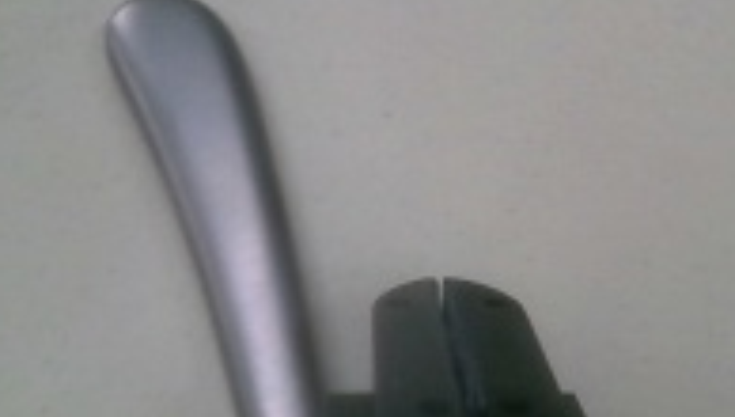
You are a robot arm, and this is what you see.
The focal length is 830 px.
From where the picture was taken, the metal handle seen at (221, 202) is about 11.8 centimetres away.
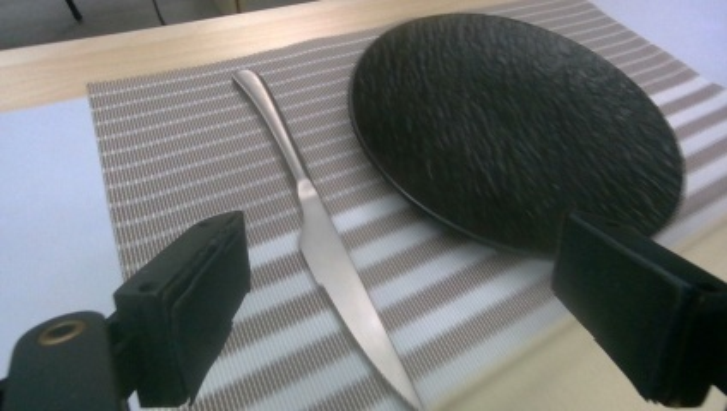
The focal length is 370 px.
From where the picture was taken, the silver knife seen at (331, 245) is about 19.1 centimetres away.
